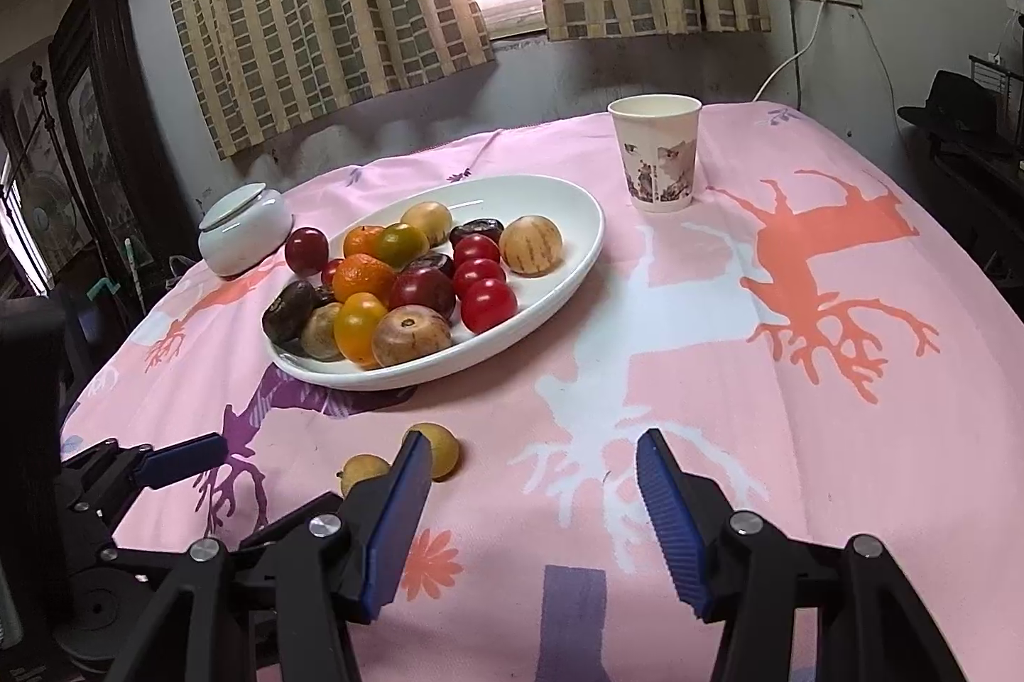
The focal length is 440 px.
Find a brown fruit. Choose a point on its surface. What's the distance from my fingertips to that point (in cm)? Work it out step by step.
Where the fingertips would meet: at (540, 449), depth ≈ 12.9 cm
Brown fruit: at (410, 331), depth ≈ 21.3 cm
Forward = object depth - fingertip depth = 21.3 - 12.9 = 8.4 cm
Right of the fingertips ≈ -6.5 cm
Down from the fingertips ≈ -3.5 cm
Straight-line distance = √(forward² + right² + down²) = √(8.4² + (-6.5)² + (-3.5)²) = 11.2 cm
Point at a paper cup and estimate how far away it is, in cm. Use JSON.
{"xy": [655, 125], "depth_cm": 27.4}
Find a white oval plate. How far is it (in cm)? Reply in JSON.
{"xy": [505, 199], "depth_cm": 36.9}
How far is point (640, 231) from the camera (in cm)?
31.1
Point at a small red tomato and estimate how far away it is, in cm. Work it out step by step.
Pixel: (489, 302)
Opposite edges: (461, 317), (512, 290)
Size in pixels = √((512 - 461)² + (317 - 290)²) = 58 px
Actual size ≈ 3.2 cm
Depth = focal length · actual size / size in pixels = 440 · 3.2 / 58 = 24.3 cm
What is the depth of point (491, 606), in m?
0.141
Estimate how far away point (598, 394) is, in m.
0.207
